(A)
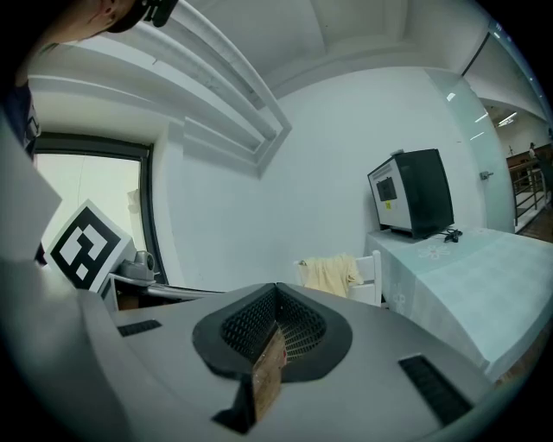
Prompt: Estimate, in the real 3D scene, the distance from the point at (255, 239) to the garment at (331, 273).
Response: ~82.8 cm

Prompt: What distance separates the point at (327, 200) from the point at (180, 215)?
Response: ~115.8 cm

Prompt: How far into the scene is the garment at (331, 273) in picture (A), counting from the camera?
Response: ~45.2 cm

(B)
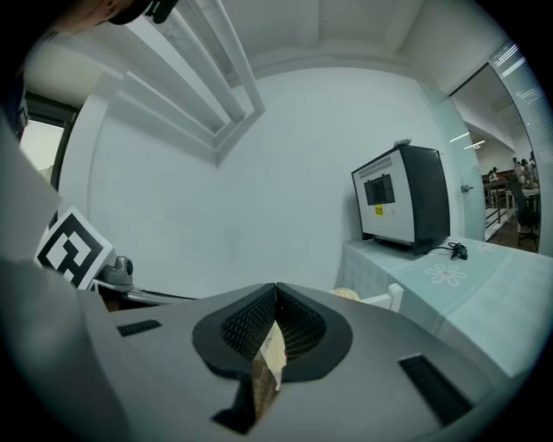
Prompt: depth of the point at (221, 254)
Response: ~95.6 cm

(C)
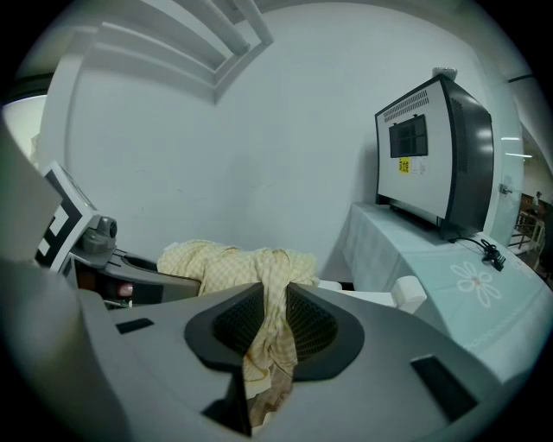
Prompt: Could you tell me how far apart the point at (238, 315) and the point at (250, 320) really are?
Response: ~1.8 cm

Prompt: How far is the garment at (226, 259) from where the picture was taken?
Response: ~13.1 cm

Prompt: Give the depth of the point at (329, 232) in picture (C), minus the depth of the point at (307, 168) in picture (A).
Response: -38.9 cm

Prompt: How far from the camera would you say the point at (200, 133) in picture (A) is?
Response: ~89.4 cm

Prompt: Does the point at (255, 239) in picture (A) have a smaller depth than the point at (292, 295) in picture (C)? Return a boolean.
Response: false

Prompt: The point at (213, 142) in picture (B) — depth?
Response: ~110.5 cm

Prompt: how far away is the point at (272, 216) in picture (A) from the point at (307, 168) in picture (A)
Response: ~62.6 cm

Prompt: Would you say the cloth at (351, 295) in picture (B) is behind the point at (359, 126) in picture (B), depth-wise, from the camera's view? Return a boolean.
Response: false

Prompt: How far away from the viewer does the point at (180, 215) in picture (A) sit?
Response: ~54.6 cm

